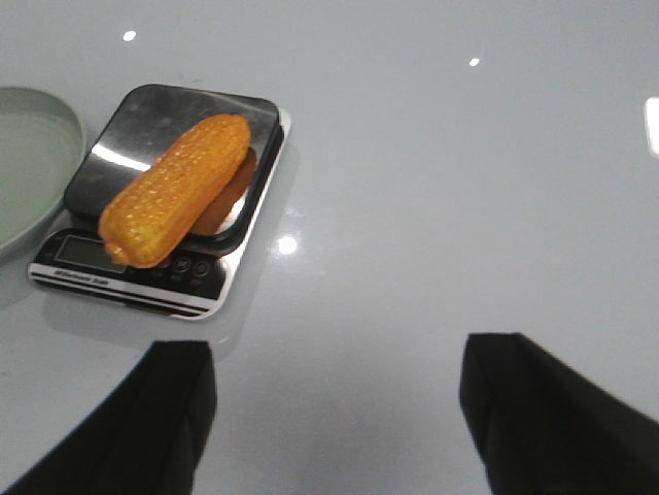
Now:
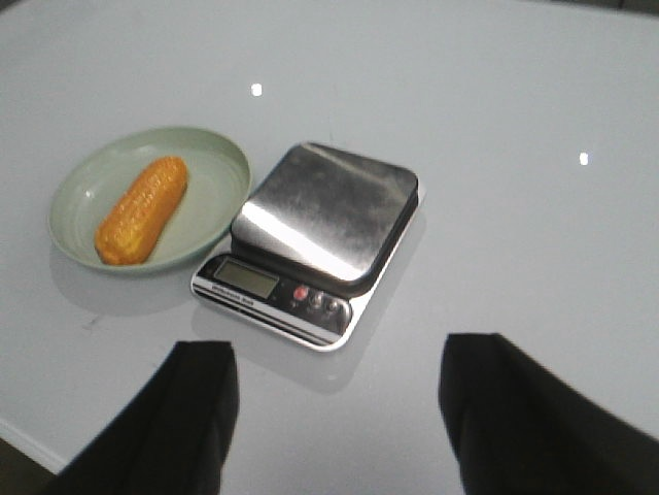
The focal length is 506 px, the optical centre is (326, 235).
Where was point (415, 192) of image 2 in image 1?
[278, 124]
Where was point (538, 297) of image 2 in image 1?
[418, 215]
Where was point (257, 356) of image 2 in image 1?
[126, 340]
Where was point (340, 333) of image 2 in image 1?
[216, 297]
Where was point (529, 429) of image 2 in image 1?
on the gripper
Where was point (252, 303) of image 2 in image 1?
[107, 283]
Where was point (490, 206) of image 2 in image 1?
[360, 128]
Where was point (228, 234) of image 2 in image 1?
[63, 208]
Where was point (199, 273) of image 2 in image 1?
[36, 259]
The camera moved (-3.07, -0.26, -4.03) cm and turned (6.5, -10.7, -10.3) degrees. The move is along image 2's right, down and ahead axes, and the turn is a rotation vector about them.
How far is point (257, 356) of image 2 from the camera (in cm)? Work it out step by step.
Same point in image 1: (126, 340)
Lens distortion: small
Corrected for the turn = (126, 340) rotated by (-6.5, 10.7, 10.3) degrees = (205, 365)
Disparity in x = 205 - 257 = -52 px
Pixels from centre = 205 - 326 = -121 px
Depth = (focal length · move right - pixels from centre · move ahead) / disparity = (506 · (-3.07) - (-121) · (-4.03)) / (-52) = (-1553.42 - 487.63) / (-52) = -2041.05 / (-52) = 39.3 cm
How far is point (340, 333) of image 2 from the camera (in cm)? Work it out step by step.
Same point in image 1: (216, 297)
Lens distortion: small
Corrected for the turn = (216, 297) rotated by (-6.5, 10.7, 10.3) degrees = (296, 342)
Disparity in x = 296 - 340 = -44 px
Pixels from centre = 296 - 326 = -30 px
Depth = (focal length · move right - pixels from centre · move ahead) / disparity = (506 · (-3.07) - (-30) · (-4.03)) / (-44) = (-1553.42 - 120.9) / (-44) = -1674.32 / (-44) = 38.1 cm
